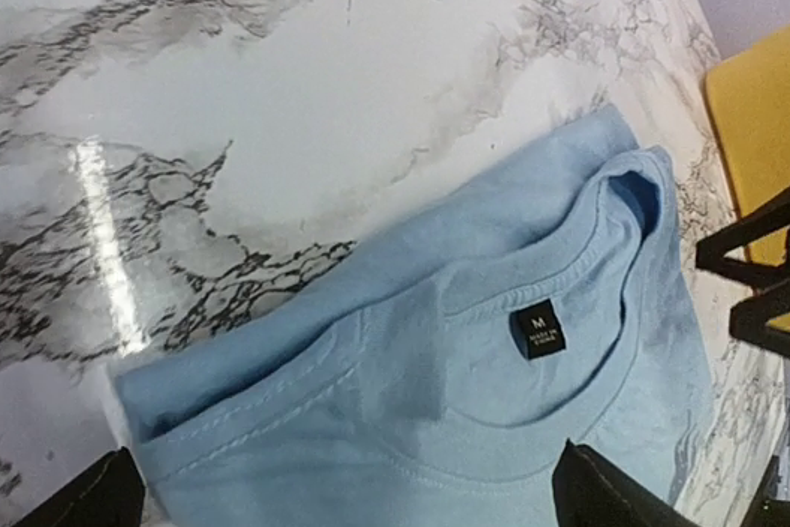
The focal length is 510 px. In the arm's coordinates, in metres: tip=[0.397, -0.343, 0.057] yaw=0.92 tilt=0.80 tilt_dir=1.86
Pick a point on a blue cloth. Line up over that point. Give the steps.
Blue cloth: at (371, 428)
Spot straight below the gripper: (270, 444)
Error right in the picture ~ 0.033 m
Error up in the picture ~ 0.001 m
Picture right, in the arm's axes = (cos(yaw), sin(yaw)) = (cos(0.92), sin(0.92)) = (0.606, 0.796)
Picture up, in the arm's axes = (-sin(yaw), cos(yaw)) = (-0.796, 0.606)
Move = error right * picture right + error up * picture up = 0.033 * (0.606, 0.796) + 0.001 * (-0.796, 0.606) = (0.019, 0.027) m
Goal = tip + move = (0.397, -0.343) + (0.019, 0.027) = (0.416, -0.316) m
Distance to move = sqrt(0.019**2 + 0.027**2) = 0.033 m
Already lined up (within 0.02 m)? 0.033 >= 0.02, so no
